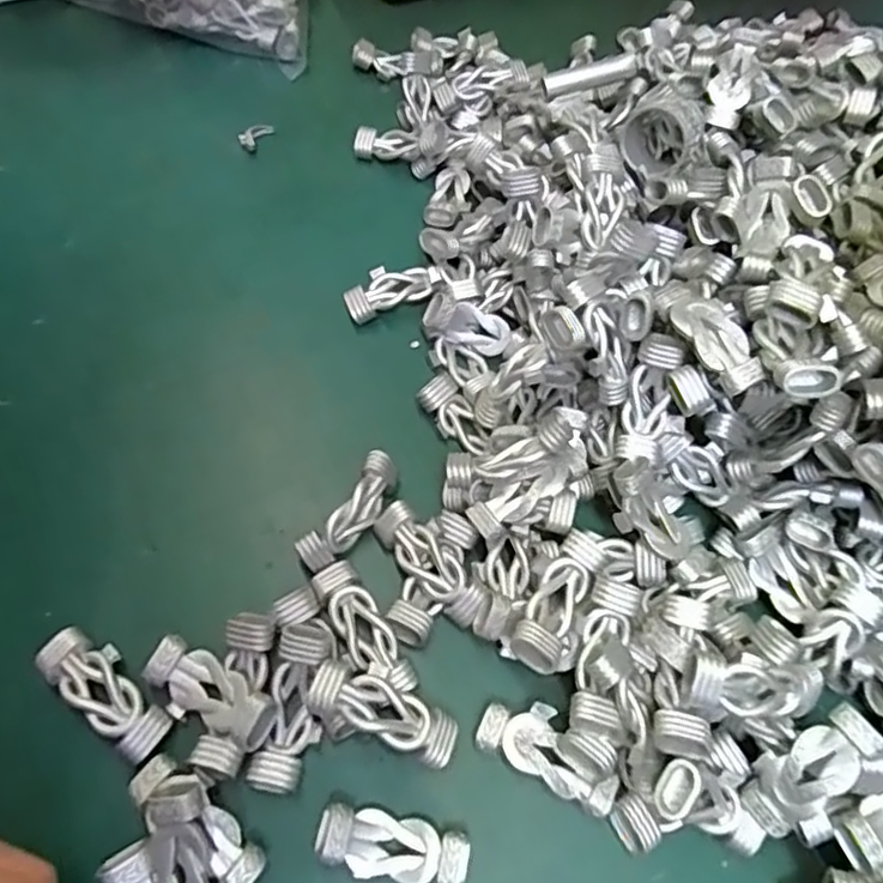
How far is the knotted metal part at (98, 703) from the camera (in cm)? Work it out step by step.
Edges: (51, 637), (160, 745)
Physical size ≈ 4.6 cm
Size in pixels = √((160 − 51)² + (745 − 637)²) = 153 px
Focal length ≈ 740 px
Distance from the camera = focal length × physical size ÷ size in pixels = 740 × 4.6 ÷ 153 = 22.2 cm
